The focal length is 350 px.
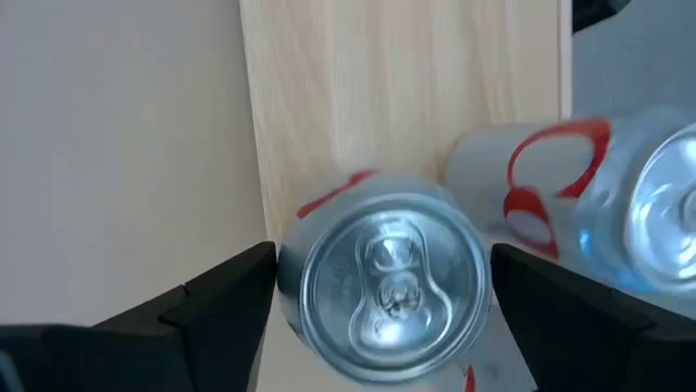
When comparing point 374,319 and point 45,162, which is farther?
point 45,162

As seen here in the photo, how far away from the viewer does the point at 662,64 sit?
1.191 m

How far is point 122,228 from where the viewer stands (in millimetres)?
224

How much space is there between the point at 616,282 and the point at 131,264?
0.254 m

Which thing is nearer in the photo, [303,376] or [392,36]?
[392,36]

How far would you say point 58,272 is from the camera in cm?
21.6

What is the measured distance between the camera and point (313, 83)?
198mm

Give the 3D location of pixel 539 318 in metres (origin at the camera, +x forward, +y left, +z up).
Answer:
(0.082, -0.044, -0.028)

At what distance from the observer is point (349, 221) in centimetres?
8.6

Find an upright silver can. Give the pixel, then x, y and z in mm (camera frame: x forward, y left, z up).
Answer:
(383, 273), at (90, -8, -20)

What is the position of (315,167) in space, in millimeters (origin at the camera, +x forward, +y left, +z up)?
(197, 21, 17)

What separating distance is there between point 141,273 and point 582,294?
0.792 ft

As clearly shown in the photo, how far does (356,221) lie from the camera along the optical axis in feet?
0.284

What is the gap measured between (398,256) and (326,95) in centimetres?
13.3

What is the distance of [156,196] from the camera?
0.229 meters

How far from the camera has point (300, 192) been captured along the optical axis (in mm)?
197

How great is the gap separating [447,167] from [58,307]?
0.256m

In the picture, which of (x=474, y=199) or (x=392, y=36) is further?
(x=392, y=36)
